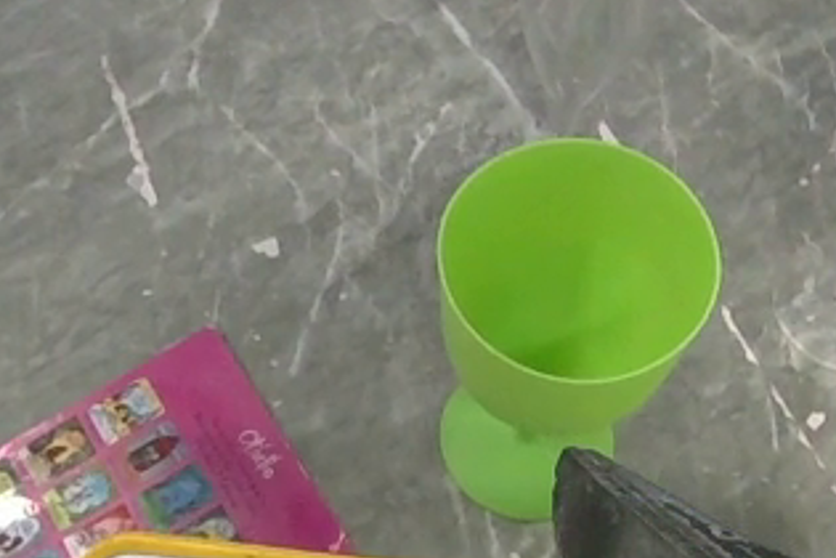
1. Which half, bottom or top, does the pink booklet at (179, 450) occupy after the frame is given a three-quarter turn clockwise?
bottom
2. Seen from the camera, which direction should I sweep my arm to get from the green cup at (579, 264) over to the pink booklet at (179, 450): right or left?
left
